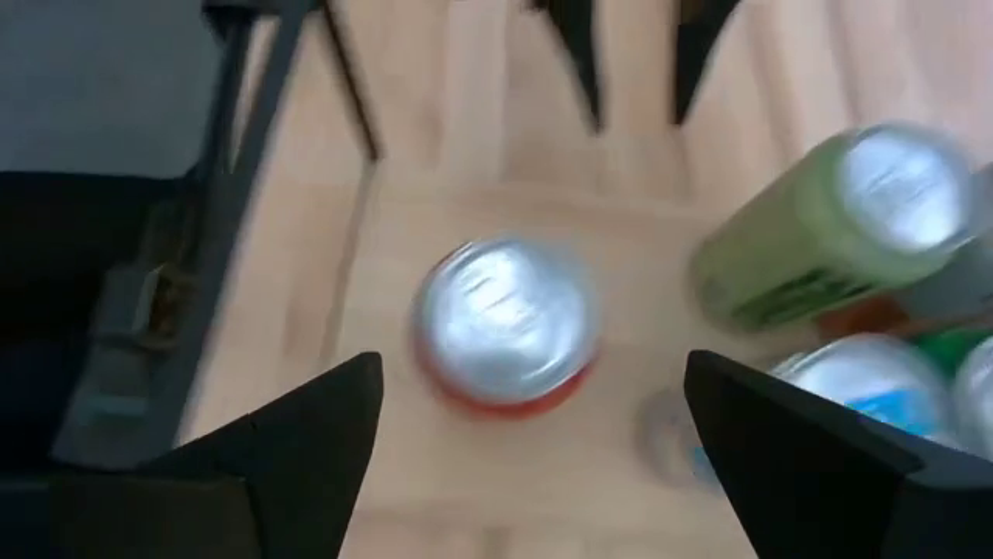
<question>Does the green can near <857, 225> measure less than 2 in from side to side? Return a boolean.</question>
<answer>False</answer>
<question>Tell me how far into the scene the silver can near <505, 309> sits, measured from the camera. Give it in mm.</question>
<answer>Approximately 168 mm</answer>
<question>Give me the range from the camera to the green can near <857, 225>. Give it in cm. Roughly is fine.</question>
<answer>Approximately 19 cm</answer>
